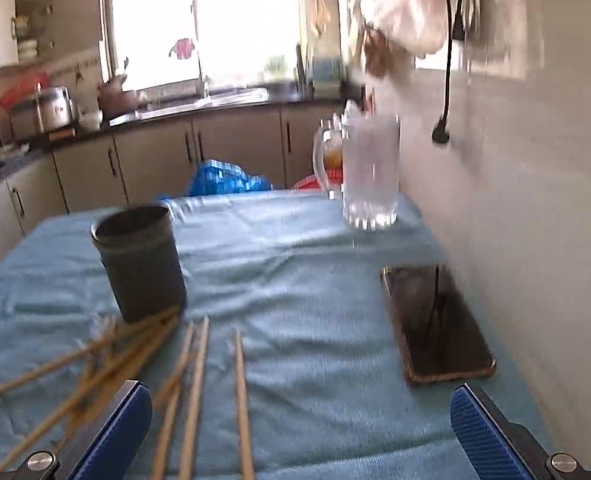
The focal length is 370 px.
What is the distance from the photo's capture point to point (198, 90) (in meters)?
1.740

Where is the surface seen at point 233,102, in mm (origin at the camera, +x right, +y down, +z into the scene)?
(-257, -583, 1442)

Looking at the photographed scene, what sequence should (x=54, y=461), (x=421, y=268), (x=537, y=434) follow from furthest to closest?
(x=421, y=268)
(x=537, y=434)
(x=54, y=461)

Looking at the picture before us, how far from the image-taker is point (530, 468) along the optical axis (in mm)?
57

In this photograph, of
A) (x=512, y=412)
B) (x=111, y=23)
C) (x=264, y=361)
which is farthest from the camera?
(x=111, y=23)

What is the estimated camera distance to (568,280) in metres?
0.340

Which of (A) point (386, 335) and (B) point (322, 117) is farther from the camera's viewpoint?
(B) point (322, 117)

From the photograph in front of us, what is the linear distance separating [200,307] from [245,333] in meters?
0.068

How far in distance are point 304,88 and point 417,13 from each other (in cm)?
128.2

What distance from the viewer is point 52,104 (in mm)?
1347

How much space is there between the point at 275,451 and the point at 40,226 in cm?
65.6

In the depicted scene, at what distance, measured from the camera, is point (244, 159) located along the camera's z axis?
1.497m

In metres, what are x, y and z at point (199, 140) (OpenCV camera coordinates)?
(-0.399, -0.423, 1.450)

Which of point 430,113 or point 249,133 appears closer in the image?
point 430,113

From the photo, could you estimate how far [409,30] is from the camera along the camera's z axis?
0.583 meters

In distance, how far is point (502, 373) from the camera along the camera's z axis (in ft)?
0.827

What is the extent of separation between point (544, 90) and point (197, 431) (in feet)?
1.689

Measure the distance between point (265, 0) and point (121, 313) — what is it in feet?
6.486

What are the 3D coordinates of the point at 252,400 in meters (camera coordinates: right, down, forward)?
(-0.033, 0.120, 0.253)

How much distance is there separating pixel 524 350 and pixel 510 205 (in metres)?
0.213

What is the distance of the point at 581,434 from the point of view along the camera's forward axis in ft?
0.919

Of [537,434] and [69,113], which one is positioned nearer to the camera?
[537,434]

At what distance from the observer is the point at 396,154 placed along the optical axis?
1.543 ft
